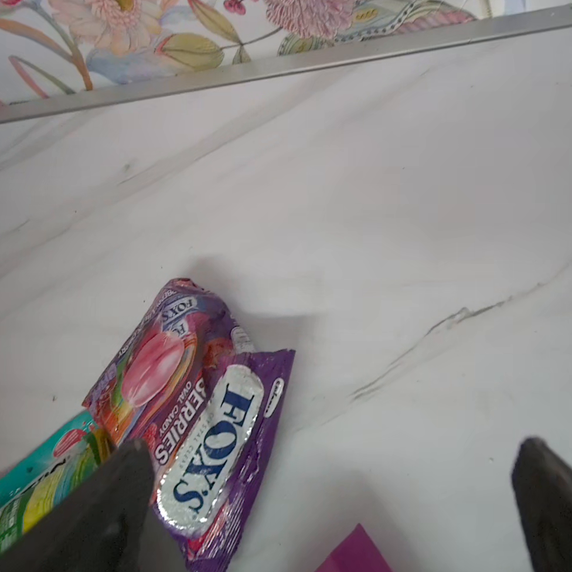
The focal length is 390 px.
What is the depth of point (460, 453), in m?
0.238
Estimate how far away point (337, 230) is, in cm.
30.9
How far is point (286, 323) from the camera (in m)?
0.295
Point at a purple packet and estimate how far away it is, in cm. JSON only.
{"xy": [209, 483], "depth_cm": 23.3}
